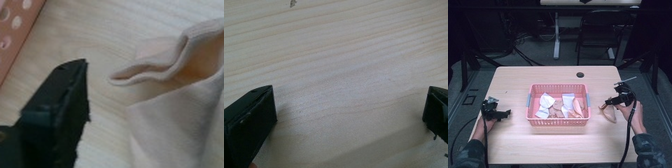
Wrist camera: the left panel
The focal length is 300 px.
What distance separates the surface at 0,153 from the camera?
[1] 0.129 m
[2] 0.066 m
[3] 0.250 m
[2]

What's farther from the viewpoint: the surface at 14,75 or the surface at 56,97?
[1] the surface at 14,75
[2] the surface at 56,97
[1]

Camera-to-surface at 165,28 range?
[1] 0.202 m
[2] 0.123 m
[1]

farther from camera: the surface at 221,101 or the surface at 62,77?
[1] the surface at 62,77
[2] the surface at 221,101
[2]

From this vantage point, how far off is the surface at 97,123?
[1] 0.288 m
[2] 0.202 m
[2]

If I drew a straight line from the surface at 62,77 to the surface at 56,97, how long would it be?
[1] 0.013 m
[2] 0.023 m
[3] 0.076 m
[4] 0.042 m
[1]

